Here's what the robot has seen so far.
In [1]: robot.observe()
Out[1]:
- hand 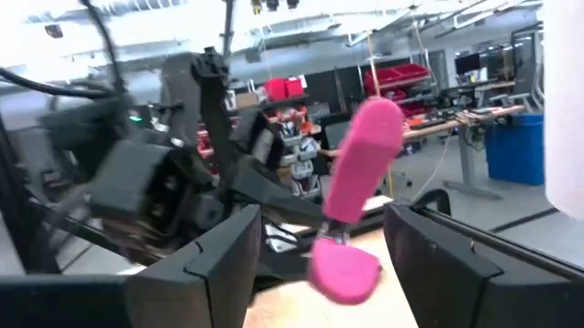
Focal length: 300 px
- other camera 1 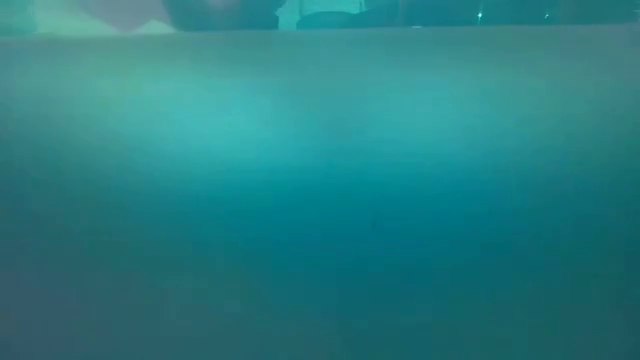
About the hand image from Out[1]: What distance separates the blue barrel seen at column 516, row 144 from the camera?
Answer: 2.72 m
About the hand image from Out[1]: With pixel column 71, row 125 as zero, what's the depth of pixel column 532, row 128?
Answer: 2.36 m
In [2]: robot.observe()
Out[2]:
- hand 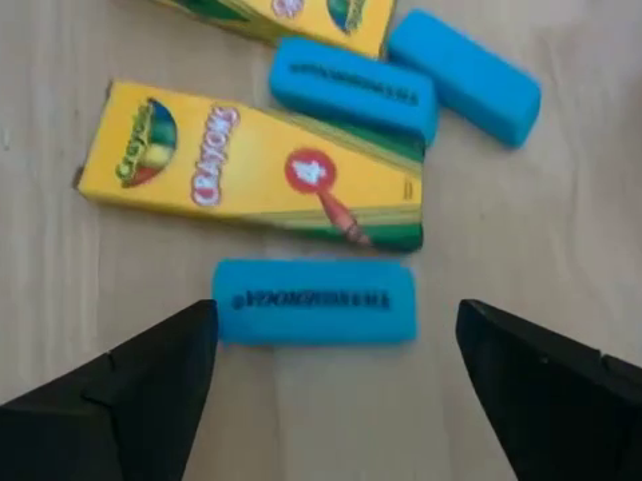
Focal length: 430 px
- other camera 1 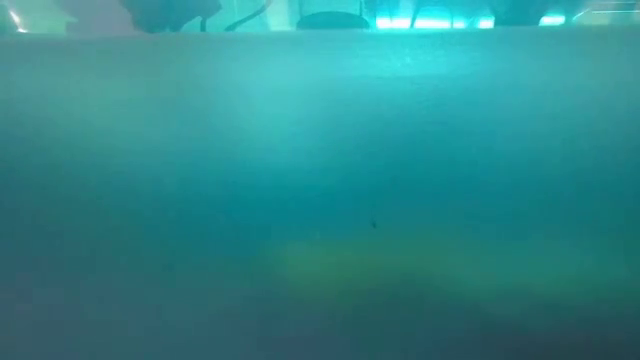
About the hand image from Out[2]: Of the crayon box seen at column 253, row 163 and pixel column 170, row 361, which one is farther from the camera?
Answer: the crayon box seen at column 253, row 163
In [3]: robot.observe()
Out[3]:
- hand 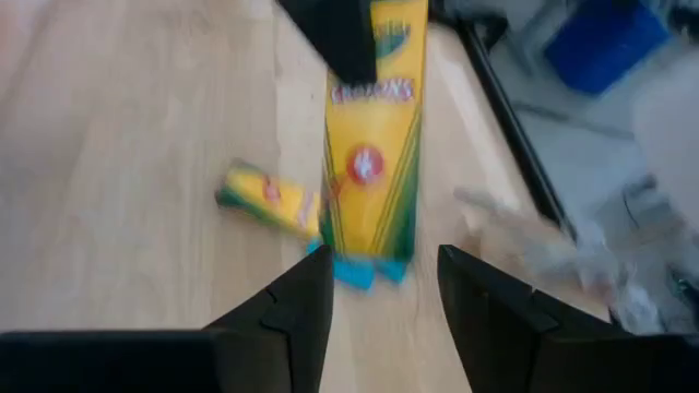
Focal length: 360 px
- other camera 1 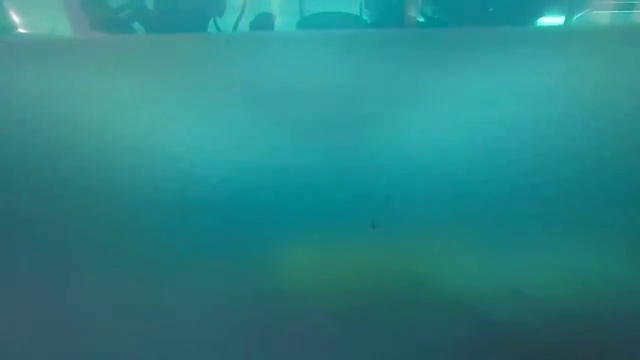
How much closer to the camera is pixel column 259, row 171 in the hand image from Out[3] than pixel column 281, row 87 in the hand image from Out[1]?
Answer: 2.03 m
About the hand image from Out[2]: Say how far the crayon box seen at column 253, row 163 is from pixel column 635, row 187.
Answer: 0.14 m
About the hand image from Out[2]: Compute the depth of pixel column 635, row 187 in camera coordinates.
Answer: 0.16 m
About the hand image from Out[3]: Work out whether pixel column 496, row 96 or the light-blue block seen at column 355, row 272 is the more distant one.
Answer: pixel column 496, row 96
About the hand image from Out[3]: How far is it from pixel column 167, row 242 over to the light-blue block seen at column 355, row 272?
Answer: 0.13 m
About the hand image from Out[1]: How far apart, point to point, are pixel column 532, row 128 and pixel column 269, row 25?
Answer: 3.36 m
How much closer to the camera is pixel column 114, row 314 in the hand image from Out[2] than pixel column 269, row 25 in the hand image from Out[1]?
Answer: 4.06 m
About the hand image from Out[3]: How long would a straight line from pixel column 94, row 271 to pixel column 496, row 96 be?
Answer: 0.50 m
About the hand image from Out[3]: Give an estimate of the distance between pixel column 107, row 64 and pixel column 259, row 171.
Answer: 0.16 m
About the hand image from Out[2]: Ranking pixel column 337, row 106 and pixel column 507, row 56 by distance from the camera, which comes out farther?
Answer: pixel column 507, row 56
